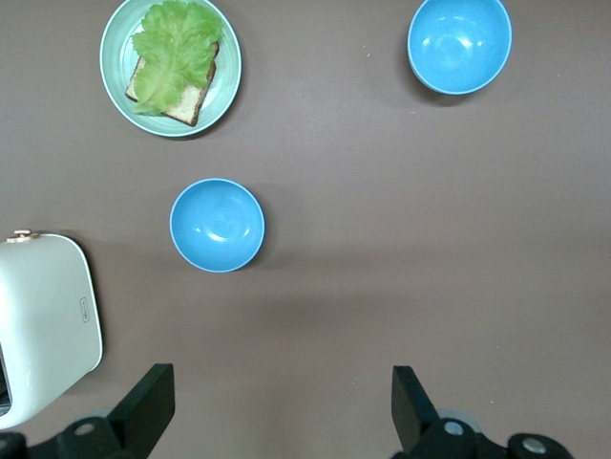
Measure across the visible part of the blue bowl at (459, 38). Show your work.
True size ≈ 13.4 cm
Opposite edges: (407, 47), (510, 47)
Apparent size = 510 - 407 = 103 px
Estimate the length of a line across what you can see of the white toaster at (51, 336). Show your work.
True size ≈ 23.7 cm
Opposite edges: (51, 234), (51, 402)
Apparent size = 402 - 234 = 168 px
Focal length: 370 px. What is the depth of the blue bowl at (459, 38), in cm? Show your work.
Depth = focal length · true size / apparent size = 370 · 13.4 / 103 = 48.1 cm
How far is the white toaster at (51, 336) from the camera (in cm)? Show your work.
Depth = focal length · true size / apparent size = 370 · 23.7 / 168 = 52.2 cm
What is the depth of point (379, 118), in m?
0.546
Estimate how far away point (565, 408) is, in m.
0.613
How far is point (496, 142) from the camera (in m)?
0.549
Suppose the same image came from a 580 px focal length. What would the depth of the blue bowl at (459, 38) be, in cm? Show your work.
Depth = focal length · true size / apparent size = 580 · 13.4 / 103 = 75.5 cm
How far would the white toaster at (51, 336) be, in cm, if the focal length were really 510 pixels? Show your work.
Depth = focal length · true size / apparent size = 510 · 23.7 / 168 = 71.9 cm
